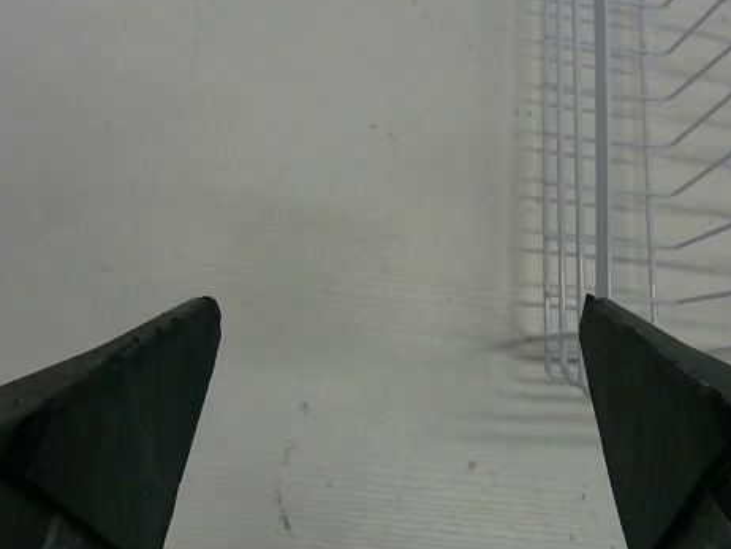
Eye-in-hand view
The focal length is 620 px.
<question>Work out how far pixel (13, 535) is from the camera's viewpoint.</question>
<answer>About 0.082 m</answer>
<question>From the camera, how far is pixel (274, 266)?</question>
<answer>About 0.324 m</answer>
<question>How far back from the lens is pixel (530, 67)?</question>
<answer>About 0.357 m</answer>
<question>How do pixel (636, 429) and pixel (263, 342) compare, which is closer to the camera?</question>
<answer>Pixel (636, 429)</answer>
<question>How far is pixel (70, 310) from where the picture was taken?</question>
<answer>About 0.310 m</answer>
